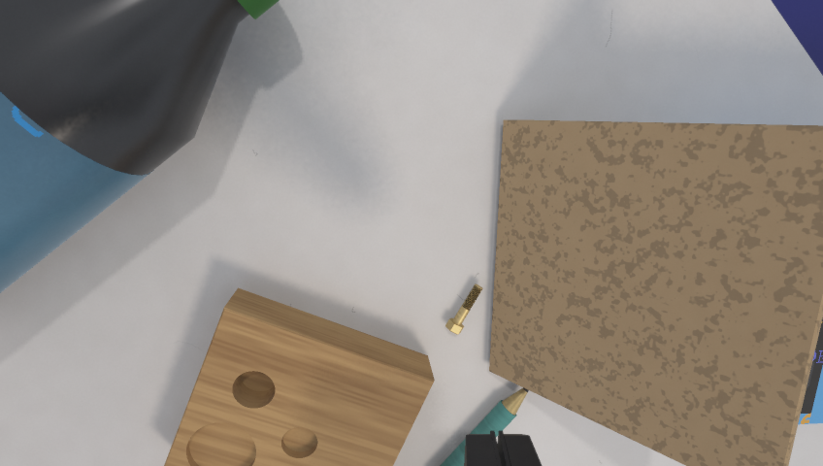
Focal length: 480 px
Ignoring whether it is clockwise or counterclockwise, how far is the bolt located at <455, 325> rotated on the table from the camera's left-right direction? 61°
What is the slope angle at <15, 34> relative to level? 13°
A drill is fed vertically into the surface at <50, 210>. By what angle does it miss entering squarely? 57°
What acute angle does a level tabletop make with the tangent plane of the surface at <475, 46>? 0°
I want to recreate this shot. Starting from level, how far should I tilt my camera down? 75°
